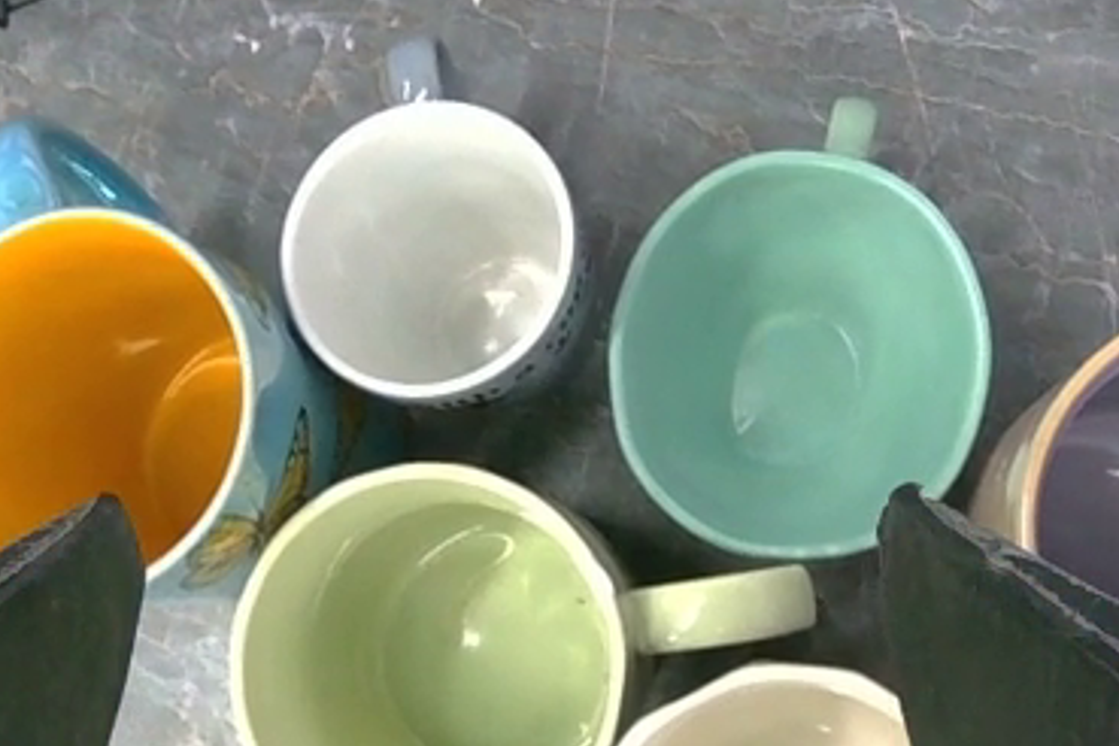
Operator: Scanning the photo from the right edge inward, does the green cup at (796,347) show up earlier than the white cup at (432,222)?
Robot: yes
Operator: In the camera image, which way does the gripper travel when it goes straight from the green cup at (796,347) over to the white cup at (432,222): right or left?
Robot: left
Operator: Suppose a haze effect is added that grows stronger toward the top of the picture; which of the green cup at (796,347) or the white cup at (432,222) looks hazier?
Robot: the white cup
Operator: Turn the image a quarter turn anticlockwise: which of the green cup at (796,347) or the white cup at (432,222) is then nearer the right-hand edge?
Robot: the green cup
